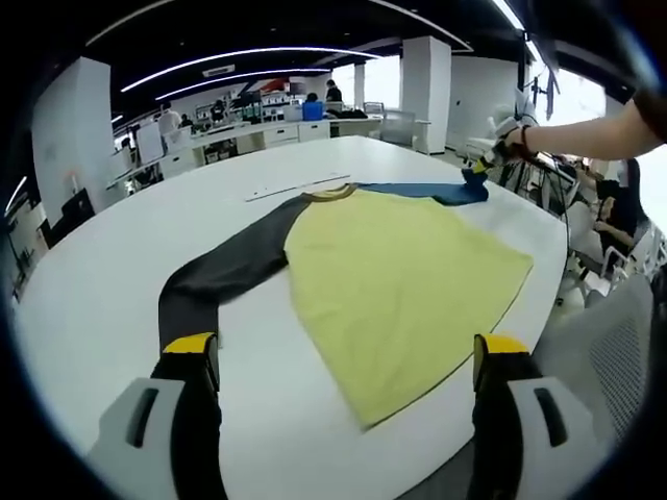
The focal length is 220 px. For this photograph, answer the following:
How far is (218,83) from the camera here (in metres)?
4.372

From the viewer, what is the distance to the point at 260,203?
458 millimetres

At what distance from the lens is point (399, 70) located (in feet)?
13.581

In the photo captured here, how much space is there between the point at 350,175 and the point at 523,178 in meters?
1.748

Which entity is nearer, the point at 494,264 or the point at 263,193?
the point at 494,264

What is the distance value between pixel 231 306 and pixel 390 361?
190 mm

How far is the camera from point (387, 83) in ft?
15.116

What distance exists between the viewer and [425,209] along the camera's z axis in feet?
1.373

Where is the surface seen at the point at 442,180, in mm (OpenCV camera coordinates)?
(289, -187, 580)

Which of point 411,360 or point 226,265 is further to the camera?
point 226,265

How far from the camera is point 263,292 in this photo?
257mm

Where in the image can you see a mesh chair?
[610,354]

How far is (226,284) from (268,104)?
618.6 cm

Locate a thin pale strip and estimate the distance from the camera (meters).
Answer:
(294,189), 0.518 meters

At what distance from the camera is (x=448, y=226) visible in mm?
373

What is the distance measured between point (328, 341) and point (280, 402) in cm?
7.9

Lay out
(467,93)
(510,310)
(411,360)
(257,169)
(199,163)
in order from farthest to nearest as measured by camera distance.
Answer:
(467,93) → (199,163) → (257,169) → (510,310) → (411,360)

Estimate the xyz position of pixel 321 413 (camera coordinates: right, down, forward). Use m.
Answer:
(-0.019, 0.141, 0.144)

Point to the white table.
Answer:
[94, 302]

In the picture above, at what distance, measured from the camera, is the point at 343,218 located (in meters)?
0.391
